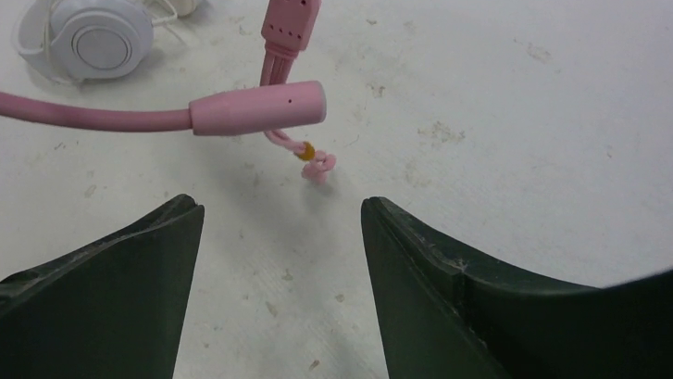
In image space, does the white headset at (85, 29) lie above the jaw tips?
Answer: Yes.
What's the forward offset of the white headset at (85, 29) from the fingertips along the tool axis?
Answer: The approach depth from the fingertips to the white headset at (85, 29) is about 0.219m.
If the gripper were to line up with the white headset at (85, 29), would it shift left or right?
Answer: Relative to the gripper, the white headset at (85, 29) is on the left.
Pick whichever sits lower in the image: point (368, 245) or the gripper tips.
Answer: In the image, point (368, 245) appears lower than the gripper tips.
